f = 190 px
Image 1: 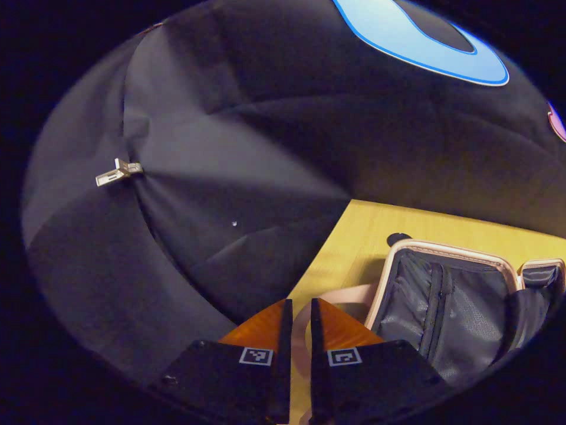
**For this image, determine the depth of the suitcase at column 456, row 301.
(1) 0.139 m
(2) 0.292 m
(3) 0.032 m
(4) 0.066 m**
1

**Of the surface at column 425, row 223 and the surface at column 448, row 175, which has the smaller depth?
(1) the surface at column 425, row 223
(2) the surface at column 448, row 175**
2

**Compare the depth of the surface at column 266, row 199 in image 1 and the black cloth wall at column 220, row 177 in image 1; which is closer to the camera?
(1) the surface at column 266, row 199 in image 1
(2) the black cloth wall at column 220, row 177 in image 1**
2

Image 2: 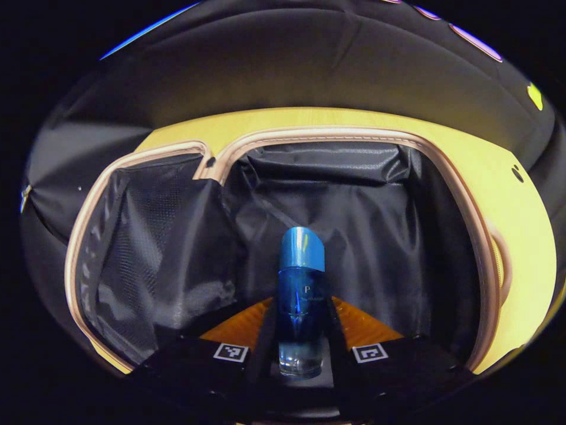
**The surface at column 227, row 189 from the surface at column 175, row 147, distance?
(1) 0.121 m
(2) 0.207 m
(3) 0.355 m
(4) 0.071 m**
1

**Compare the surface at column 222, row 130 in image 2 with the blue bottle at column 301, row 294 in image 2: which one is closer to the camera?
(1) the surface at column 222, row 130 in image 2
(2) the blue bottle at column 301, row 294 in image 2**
2

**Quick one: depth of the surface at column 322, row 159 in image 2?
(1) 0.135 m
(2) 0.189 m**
2

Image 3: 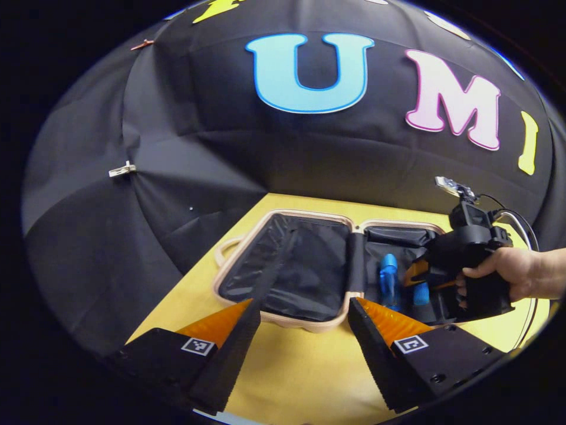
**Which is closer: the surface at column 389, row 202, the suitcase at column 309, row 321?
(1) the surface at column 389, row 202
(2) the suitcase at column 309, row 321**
2

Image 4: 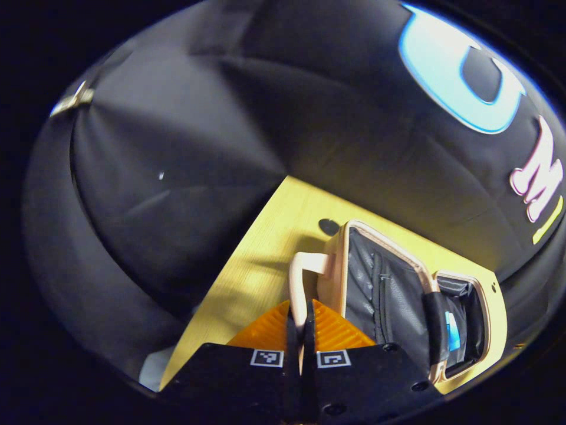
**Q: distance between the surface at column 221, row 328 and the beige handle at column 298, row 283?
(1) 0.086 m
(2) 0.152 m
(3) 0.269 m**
2

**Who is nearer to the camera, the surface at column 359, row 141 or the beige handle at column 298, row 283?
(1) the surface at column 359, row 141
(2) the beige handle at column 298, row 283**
2

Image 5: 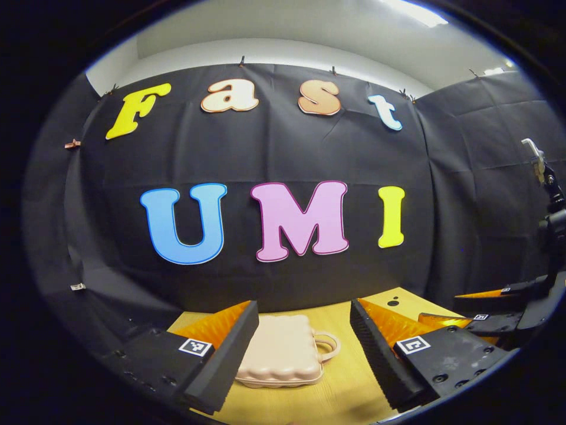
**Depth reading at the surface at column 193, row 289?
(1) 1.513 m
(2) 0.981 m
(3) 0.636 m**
3

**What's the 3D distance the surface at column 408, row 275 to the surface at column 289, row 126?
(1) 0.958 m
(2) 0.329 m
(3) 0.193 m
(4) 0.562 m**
1

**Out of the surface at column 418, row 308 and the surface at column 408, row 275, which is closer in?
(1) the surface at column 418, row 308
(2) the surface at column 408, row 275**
1

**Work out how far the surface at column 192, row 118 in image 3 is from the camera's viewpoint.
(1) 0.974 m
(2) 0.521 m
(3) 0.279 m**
2

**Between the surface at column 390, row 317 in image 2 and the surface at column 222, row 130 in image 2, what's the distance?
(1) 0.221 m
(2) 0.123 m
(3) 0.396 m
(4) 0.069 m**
3

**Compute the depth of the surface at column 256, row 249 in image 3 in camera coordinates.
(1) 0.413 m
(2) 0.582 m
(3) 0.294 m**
1

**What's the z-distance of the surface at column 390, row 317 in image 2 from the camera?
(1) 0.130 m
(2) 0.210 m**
1

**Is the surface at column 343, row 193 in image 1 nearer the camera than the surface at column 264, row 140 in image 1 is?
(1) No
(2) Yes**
1

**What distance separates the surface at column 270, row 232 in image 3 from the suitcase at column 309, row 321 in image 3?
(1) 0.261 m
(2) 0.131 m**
1

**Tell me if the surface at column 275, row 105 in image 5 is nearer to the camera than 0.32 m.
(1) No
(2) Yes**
1

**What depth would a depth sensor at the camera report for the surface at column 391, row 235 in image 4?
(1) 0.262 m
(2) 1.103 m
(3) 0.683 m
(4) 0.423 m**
4

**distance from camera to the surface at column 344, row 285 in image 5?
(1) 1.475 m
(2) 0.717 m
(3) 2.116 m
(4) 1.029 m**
2

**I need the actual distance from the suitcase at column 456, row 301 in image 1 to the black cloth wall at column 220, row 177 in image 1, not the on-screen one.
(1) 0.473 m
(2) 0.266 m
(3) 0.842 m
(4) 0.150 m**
1

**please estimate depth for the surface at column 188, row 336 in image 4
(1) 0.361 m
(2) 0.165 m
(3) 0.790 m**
2

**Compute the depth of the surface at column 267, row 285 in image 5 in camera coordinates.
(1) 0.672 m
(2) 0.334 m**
1

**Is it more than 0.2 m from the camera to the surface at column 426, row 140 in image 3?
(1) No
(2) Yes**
2

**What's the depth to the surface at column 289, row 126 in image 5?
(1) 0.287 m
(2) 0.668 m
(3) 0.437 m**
2

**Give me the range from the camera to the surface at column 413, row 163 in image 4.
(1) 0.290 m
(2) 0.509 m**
1

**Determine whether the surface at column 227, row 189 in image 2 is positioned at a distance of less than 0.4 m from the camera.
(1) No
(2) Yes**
2

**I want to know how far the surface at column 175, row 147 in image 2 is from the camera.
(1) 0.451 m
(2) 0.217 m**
2

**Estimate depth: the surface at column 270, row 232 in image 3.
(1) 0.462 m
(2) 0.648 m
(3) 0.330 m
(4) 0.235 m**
1

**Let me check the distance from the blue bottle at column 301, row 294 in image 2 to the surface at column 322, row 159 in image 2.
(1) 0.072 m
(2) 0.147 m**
2

